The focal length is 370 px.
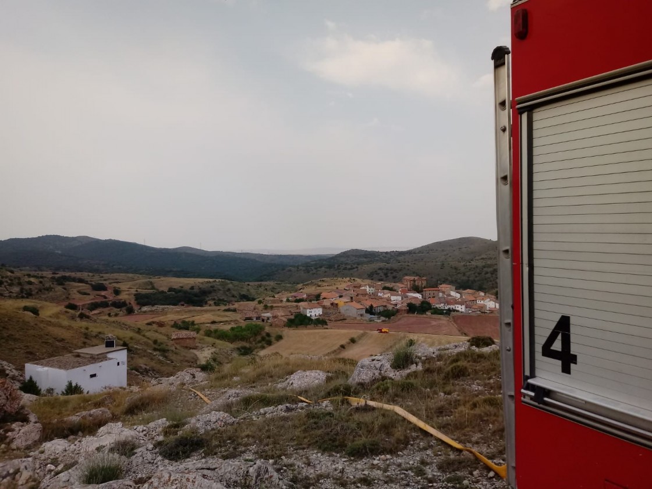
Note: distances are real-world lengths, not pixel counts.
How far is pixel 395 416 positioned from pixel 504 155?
15.0ft

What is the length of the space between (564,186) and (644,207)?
0.44 meters

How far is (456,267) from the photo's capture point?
7669 centimetres

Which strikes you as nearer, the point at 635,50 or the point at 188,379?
the point at 635,50

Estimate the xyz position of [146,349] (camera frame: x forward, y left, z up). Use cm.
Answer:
(2650, 1286, -753)

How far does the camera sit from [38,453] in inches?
252

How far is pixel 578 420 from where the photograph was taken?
2.25 meters

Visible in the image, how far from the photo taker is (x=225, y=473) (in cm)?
409

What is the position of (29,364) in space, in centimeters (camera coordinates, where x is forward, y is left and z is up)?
(1770, 1419, -575)

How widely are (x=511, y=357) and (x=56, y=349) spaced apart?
86.9 ft

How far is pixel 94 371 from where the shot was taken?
1867cm

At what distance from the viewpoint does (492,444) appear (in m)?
4.84

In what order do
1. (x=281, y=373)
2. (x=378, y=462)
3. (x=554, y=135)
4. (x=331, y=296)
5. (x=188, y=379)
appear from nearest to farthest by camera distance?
(x=554, y=135) < (x=378, y=462) < (x=281, y=373) < (x=188, y=379) < (x=331, y=296)

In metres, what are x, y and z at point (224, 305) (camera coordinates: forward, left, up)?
(64.94, 17.72, -10.68)

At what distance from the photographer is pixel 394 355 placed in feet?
32.7

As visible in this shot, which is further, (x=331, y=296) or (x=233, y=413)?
(x=331, y=296)

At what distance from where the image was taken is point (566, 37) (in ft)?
7.60

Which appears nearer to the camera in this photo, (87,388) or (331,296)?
(87,388)

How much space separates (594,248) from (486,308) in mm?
47538

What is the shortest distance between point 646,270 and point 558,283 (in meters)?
0.48

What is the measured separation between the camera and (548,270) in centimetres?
248

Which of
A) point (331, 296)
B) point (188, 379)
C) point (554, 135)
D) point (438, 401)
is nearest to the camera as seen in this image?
point (554, 135)

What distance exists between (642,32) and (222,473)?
5091mm
